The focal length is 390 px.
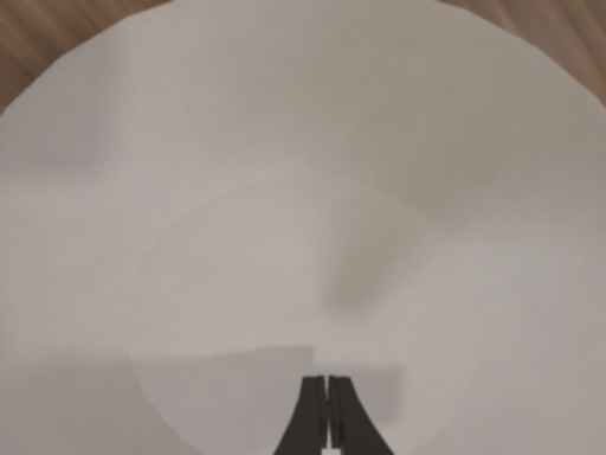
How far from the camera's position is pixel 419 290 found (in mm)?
133

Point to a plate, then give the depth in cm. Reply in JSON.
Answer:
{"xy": [302, 235], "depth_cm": 12.7}

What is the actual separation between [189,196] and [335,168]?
0.047 meters

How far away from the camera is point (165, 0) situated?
4.33 inches

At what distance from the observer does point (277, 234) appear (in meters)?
0.127

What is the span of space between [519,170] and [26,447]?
0.187m

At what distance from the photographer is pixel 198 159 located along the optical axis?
0.116m

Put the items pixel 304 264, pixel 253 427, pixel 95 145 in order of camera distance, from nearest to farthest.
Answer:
pixel 95 145 → pixel 304 264 → pixel 253 427

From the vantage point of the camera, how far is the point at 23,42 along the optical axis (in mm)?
114

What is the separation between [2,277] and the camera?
0.118 meters

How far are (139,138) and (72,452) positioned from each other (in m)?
0.121

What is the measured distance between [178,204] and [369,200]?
61 mm

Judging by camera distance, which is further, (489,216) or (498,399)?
(498,399)

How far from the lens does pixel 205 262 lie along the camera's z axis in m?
0.131

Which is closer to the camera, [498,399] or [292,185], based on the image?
[292,185]

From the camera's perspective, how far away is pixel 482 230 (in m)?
0.122

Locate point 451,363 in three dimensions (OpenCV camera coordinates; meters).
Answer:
(0.055, 0.050, 0.142)

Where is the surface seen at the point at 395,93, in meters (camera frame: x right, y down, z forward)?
(0.025, -0.035, 0.102)
